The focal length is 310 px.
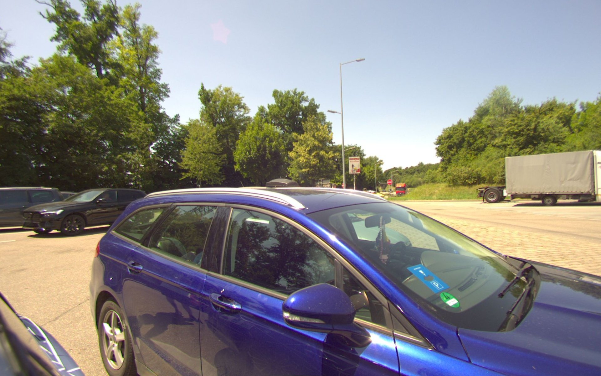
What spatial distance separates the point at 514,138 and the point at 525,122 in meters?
3.38

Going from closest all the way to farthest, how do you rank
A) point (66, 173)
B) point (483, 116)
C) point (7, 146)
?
point (7, 146) → point (66, 173) → point (483, 116)

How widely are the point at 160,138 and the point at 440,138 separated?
135 ft

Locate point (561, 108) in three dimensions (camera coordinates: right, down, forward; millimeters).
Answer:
(34029, -9780, 40057)

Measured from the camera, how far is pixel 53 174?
25.2 m

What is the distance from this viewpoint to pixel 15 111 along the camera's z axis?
79.4 ft

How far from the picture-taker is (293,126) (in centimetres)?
7174

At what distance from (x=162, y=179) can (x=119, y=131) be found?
1105 cm

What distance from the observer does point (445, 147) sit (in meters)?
47.1

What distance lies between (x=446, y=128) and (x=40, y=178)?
170ft

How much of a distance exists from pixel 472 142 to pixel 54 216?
158 feet

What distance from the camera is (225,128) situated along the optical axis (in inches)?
1708

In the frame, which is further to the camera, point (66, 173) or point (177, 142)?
point (177, 142)

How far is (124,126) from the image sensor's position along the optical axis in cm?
2902

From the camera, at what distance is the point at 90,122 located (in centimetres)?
2938

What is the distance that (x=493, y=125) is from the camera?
154 ft

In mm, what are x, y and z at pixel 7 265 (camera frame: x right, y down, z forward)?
(-6008, 1596, 6503)

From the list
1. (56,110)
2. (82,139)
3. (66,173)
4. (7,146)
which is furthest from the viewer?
(82,139)

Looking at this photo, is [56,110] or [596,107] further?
[596,107]

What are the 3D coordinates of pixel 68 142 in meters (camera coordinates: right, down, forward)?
(-18.58, -3.56, 25.52)

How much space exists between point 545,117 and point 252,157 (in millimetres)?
37581

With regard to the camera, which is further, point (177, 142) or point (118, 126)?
point (177, 142)

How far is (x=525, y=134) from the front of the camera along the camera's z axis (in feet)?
114
